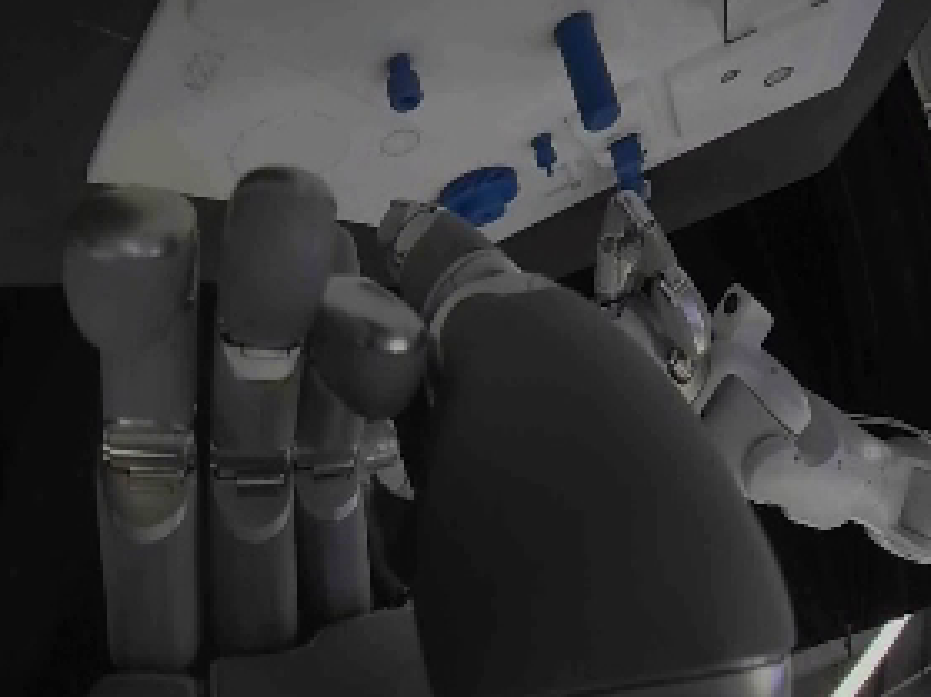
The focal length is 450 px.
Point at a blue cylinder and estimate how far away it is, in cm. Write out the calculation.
Pixel: (582, 51)
Endpoints: (570, 18), (604, 127)
Size in pixels = √((604 - 570)² + (127 - 18)²) = 114 px
Physical size ≈ 3.8 cm
Distance from the camera = focal length · physical size / size in pixels = 450 · 3.8 / 114 = 15.0 cm
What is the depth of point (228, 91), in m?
0.159
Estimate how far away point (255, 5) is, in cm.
11.2
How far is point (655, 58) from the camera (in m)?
0.218
